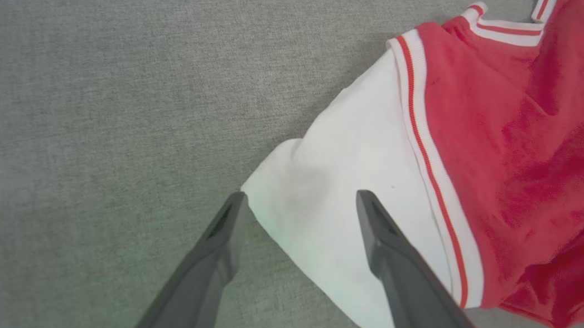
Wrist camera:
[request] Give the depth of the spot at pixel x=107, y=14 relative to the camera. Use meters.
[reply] 0.160m
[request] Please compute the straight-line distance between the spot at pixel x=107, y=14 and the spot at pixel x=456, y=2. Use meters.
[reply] 0.250m
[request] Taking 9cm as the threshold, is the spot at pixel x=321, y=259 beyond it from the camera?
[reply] yes
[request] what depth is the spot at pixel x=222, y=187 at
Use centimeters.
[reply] 14.9cm
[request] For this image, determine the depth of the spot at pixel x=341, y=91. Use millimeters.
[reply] 171mm
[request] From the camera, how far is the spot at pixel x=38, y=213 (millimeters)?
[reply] 135mm
